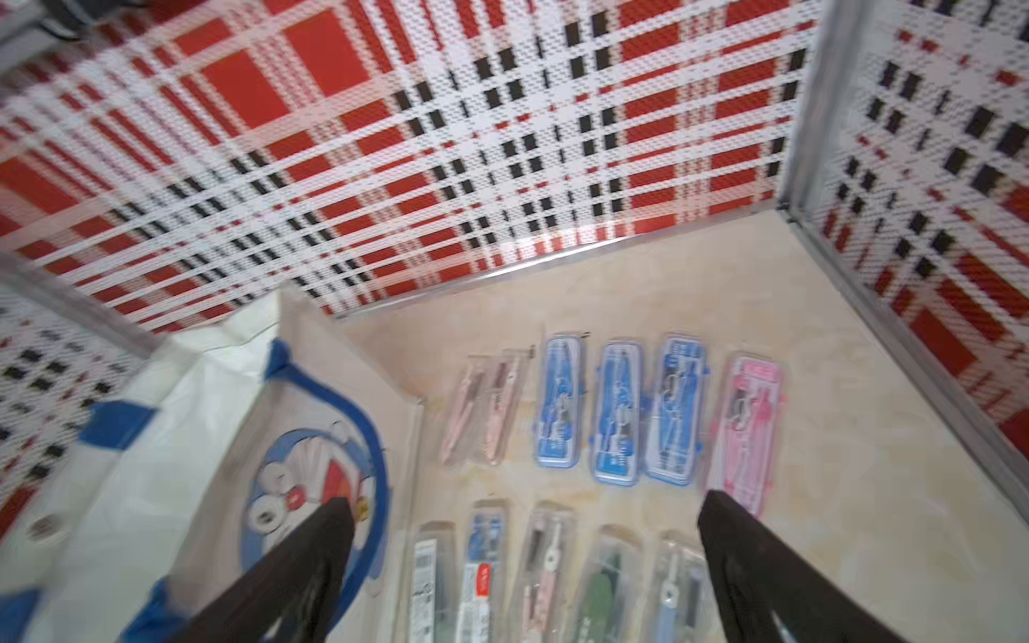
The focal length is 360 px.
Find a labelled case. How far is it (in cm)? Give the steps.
Pixel: (619, 371)
Edges: (612, 484), (619, 339)
Size in the image = sqrt((619 - 612)^2 + (484 - 339)^2) = 145 px
Physical size: about 16.6 cm
Distance from the camera = focal length * physical size / size in the image = 360 * 16.6 / 145 = 41.2 cm
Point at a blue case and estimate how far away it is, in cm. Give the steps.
Pixel: (559, 413)
Edges: (554, 467), (564, 334)
Size in the image = sqrt((564 - 554)^2 + (467 - 334)^2) = 133 px
Physical size: about 16.5 cm
Distance from the camera = focal length * physical size / size in the image = 360 * 16.5 / 133 = 44.7 cm
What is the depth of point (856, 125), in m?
0.422
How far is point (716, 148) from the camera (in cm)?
51.6
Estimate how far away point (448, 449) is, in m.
0.453
